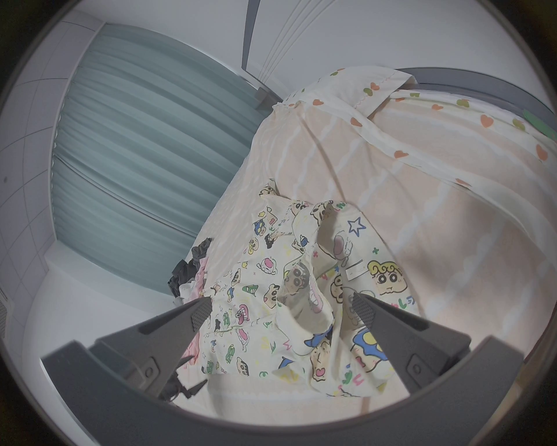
[INFO] pixel [168, 302] distance from viewpoint (mm): 2123
[INFO] shallower of pixel [225, 118] and pixel [256, 279]: pixel [256, 279]
[INFO] depth to pixel [159, 149] (mm): 1130
[INFO] distance camera to pixel [400, 120] (mm): 200
